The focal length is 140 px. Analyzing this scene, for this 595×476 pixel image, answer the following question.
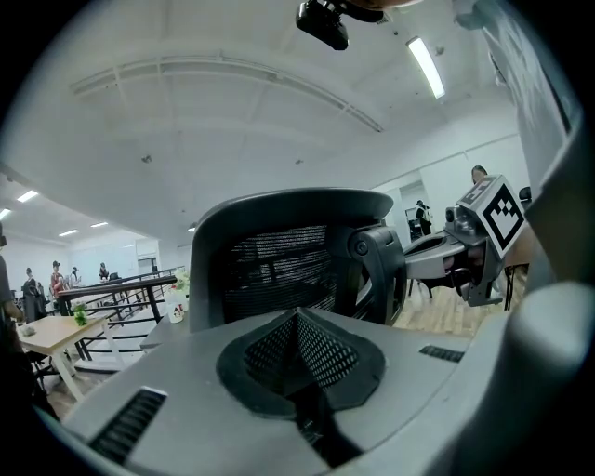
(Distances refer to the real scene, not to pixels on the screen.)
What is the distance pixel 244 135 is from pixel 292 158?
132.3 centimetres

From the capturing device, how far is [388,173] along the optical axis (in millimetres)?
2694

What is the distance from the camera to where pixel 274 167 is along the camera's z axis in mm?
3419

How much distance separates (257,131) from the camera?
7.555 ft

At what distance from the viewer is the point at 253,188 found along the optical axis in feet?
12.95

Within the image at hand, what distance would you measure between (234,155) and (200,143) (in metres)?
0.78

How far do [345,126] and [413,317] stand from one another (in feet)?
11.92

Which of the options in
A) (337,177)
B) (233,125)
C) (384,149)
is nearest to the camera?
(233,125)

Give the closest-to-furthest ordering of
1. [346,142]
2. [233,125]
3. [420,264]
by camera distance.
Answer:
1. [420,264]
2. [233,125]
3. [346,142]

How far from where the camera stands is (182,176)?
2.53 meters

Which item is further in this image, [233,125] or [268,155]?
[268,155]

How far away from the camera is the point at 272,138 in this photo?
2570 millimetres

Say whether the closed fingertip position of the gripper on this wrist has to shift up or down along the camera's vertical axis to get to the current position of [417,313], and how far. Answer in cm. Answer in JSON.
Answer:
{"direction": "down", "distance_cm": 86.4}

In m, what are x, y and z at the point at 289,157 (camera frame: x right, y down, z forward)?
(-0.212, -2.011, 3.210)

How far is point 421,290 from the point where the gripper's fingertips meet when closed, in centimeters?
262.2

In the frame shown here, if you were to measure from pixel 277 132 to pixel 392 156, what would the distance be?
2544 mm

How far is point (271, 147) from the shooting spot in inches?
109.19

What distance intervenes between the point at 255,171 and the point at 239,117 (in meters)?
1.48

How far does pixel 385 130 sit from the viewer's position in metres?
2.44

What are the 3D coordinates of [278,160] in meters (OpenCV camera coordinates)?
(-0.489, -1.940, 3.213)

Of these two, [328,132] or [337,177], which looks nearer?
[328,132]

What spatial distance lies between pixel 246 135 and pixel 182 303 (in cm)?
293.2

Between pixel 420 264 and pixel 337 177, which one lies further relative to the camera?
pixel 337 177

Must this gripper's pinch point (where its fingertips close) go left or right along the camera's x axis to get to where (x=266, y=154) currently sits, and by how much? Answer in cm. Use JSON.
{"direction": "left", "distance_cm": 74.3}

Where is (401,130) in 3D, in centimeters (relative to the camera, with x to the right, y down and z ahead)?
(223.3, -233.5, 217.9)

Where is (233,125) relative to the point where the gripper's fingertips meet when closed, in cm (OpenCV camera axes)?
(-117.4, -210.9, 189.4)

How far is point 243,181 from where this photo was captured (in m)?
3.54
